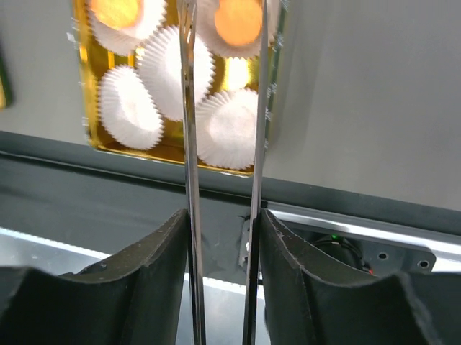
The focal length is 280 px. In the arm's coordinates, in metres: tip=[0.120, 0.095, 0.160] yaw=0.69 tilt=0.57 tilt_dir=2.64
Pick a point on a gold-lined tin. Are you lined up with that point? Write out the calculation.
Gold-lined tin: pixel (235, 73)
Where the gripper would land: (258, 147)
Offset right in the picture ≈ -0.021 m
Offset up in the picture ≈ 0.068 m
Picture right, in the arm's axes = (cos(yaw), sin(yaw)) = (cos(0.69), sin(0.69)) = (0.771, 0.637)
Picture up, in the arm's axes = (-sin(yaw), cos(yaw)) = (-0.637, 0.771)
Move = offset right × picture right + offset up × picture up = -0.021 × (0.771, 0.637) + 0.068 × (-0.637, 0.771) = (-0.060, 0.039) m
Target = tip + move = (0.120, 0.095) + (-0.060, 0.039) = (0.060, 0.134) m
Length of the move = √((-0.060)² + 0.039²) = 0.072 m
Lined up (within 0.02 m)? 0.072 ≥ 0.02, so no
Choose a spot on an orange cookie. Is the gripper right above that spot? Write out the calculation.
Orange cookie: pixel (119, 14)
Where the gripper would land: (258, 147)
Offset right in the picture ≈ -0.125 m
Offset up in the picture ≈ 0.116 m
Picture right, in the arm's axes = (cos(yaw), sin(yaw)) = (cos(0.69), sin(0.69)) = (0.771, 0.637)
Picture up, in the arm's axes = (-sin(yaw), cos(yaw)) = (-0.637, 0.771)
Move = offset right × picture right + offset up × picture up = -0.125 × (0.771, 0.637) + 0.116 × (-0.637, 0.771) = (-0.170, 0.010) m
Target = tip + move = (0.120, 0.095) + (-0.170, 0.010) = (-0.050, 0.105) m
Length of the move = √((-0.170)² + 0.010²) = 0.170 m
Lined up (within 0.02 m)? 0.170 ≥ 0.02, so no
